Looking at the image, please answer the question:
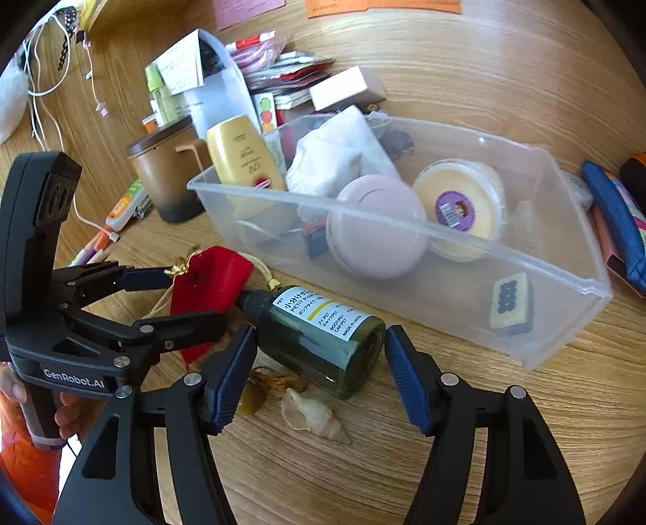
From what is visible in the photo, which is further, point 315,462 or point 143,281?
point 143,281

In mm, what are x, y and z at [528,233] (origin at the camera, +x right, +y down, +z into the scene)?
(180, -30, 157)

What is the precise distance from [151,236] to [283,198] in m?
0.246

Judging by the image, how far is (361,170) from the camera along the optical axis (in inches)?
7.33

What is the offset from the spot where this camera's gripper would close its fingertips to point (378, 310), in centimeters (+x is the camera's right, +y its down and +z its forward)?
(3.6, -1.0, 2.4)

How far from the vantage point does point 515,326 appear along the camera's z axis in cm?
9.3

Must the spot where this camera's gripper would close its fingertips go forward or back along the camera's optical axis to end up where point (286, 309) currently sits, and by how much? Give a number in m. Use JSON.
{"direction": "back", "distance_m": 0.022}

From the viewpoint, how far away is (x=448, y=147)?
0.601ft

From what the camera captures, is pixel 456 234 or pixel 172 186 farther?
pixel 172 186

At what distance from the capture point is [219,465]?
0.096 meters

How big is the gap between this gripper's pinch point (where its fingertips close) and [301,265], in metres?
0.054

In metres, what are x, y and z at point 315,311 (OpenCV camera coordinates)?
(-0.002, 0.018, 0.104)

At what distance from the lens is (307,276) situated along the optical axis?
0.174m

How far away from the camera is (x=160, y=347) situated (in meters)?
0.095

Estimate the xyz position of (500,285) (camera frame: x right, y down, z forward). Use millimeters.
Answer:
(75, 7, 83)

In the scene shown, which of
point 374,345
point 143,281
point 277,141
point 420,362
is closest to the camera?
point 420,362

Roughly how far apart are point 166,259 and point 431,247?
9.64 inches

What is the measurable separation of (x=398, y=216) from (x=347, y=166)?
0.101m

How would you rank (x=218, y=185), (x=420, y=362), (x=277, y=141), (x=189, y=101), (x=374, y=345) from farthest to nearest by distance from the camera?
1. (x=189, y=101)
2. (x=277, y=141)
3. (x=218, y=185)
4. (x=374, y=345)
5. (x=420, y=362)

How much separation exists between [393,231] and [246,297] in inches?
3.35

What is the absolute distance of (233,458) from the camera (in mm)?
100

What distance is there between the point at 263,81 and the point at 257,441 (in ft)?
1.081

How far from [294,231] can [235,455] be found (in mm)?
130

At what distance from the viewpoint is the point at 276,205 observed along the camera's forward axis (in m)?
0.126

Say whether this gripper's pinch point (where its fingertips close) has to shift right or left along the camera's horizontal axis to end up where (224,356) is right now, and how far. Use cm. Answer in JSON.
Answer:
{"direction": "left", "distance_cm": 3.7}

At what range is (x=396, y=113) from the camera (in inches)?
11.13

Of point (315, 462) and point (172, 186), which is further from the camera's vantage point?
point (172, 186)
